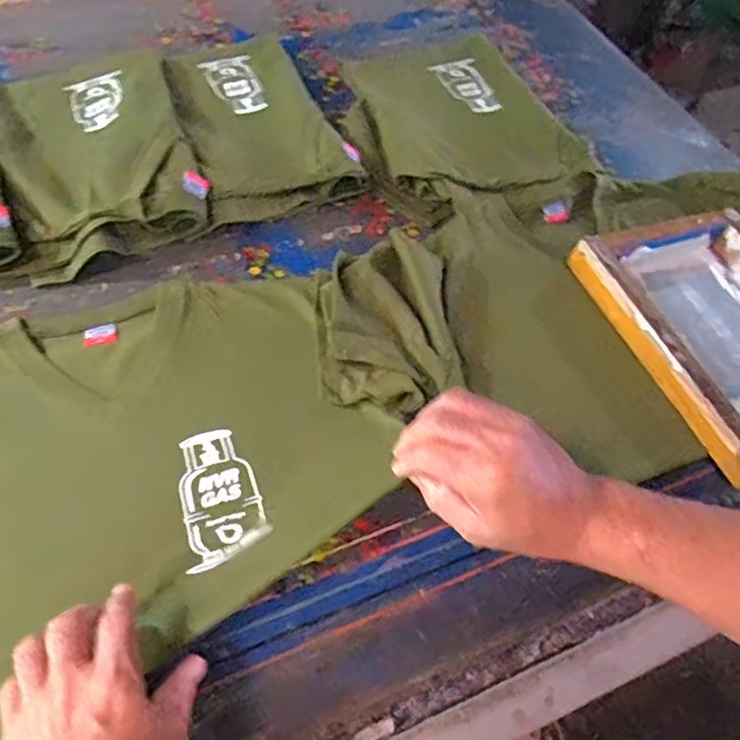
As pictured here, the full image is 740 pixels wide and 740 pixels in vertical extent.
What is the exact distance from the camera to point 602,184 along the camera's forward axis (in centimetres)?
81.4

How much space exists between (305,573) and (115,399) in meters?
0.249

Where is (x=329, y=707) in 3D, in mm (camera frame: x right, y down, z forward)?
(-32, 267, 495)

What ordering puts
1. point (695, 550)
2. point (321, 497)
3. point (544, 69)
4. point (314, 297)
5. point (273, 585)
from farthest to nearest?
point (544, 69) > point (314, 297) > point (321, 497) > point (273, 585) > point (695, 550)

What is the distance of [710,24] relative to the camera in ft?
5.913

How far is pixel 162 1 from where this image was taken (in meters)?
1.012

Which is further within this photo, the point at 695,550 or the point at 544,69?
the point at 544,69

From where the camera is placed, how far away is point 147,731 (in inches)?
15.53

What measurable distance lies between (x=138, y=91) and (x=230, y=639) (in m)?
0.674

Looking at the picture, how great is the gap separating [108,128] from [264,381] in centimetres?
39.9

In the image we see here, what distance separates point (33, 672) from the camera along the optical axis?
1.307 feet

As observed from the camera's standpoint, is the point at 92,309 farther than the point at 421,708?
Yes

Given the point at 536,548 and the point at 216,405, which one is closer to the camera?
the point at 536,548

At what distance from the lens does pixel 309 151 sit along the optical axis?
78.8cm

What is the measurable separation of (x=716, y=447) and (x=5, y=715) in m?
0.627

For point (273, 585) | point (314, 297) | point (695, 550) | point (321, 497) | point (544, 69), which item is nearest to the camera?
point (695, 550)

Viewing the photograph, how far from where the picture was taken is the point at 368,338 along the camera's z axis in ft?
2.061

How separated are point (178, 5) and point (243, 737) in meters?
1.038

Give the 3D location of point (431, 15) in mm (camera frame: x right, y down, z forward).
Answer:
(105, -600, 1060)

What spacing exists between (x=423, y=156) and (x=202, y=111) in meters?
0.303

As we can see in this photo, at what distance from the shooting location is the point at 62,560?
53.7 centimetres

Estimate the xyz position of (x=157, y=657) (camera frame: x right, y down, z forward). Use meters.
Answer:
(-0.154, 0.208, 0.453)

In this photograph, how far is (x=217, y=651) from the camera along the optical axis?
48.7 cm
